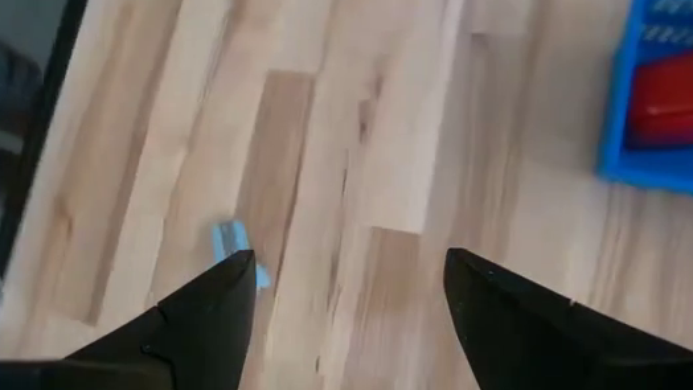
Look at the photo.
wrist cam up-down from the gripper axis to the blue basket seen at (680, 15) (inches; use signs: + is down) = -2.5
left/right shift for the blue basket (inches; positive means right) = 7.4
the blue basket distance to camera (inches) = 9.2
